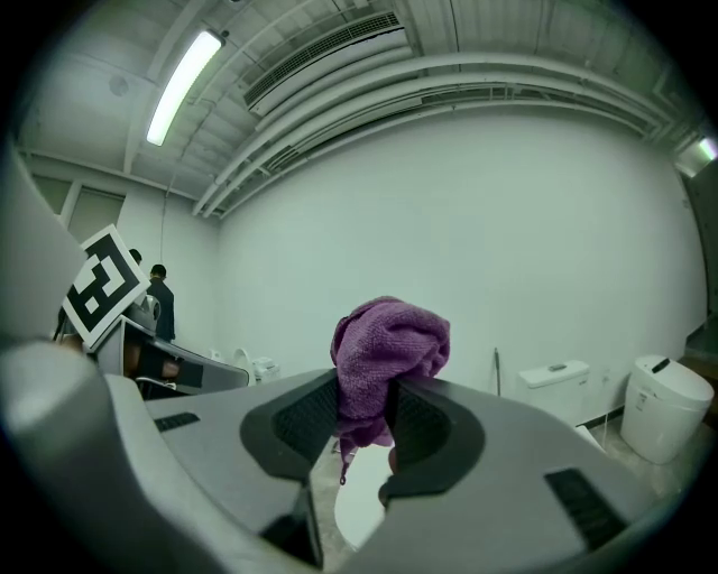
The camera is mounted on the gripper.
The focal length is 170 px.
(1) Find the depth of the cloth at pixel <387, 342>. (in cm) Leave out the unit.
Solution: 9.5
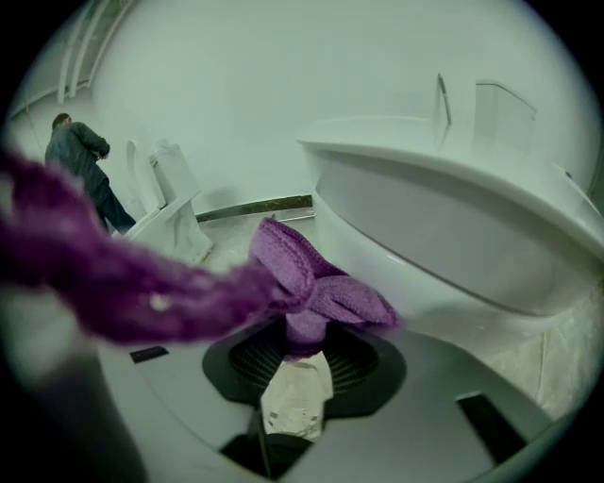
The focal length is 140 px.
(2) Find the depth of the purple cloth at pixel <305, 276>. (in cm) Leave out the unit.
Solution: 9.0
